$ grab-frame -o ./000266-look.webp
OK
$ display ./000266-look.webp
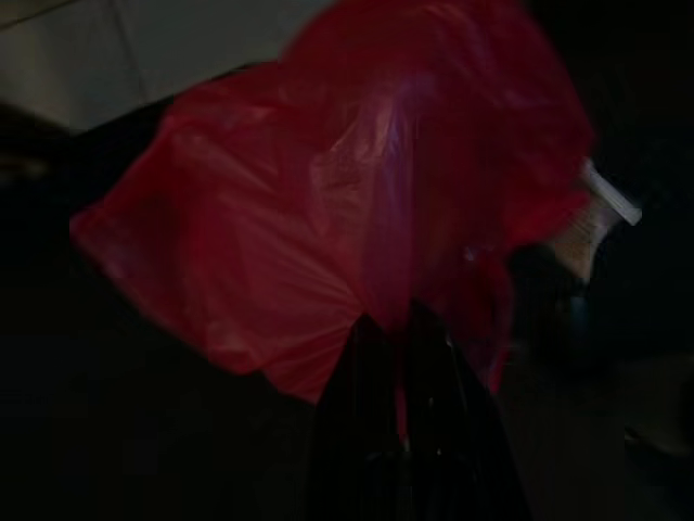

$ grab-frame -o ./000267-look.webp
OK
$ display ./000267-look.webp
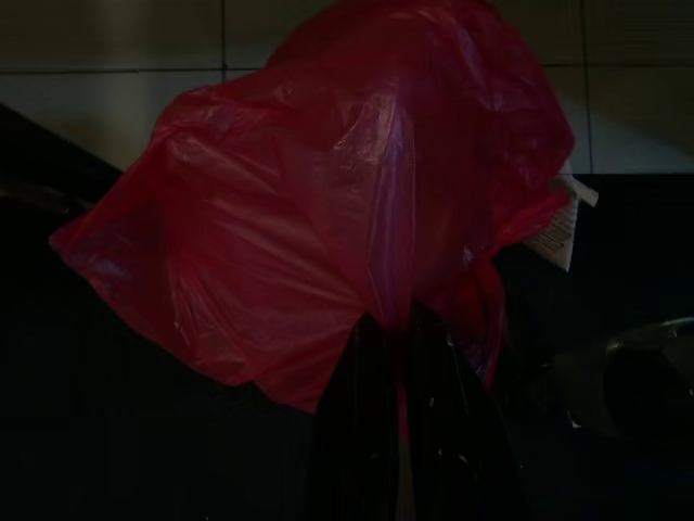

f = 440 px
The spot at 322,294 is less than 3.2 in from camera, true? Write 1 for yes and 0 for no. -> 0
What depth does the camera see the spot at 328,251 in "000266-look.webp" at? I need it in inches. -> Its depth is about 4 in.
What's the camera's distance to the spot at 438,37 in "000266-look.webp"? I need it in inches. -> Somewhere near 5 in.
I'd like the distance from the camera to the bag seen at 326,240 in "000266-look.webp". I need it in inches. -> I'd estimate 4 in.
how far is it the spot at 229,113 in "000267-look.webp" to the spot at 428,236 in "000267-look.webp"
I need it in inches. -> About 3 in apart.
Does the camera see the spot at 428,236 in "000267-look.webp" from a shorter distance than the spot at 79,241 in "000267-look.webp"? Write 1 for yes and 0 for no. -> 1
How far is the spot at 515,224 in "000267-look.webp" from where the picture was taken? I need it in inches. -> I'd say 6 in.
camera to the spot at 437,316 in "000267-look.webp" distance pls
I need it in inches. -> That's 4 in.
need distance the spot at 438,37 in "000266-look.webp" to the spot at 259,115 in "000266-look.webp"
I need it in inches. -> About 2 in, straight-line.
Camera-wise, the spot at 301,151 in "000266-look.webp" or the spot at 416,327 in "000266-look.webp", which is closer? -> Should be the spot at 416,327 in "000266-look.webp".
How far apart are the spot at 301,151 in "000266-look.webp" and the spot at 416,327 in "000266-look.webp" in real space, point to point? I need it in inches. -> It comes to 2 in.
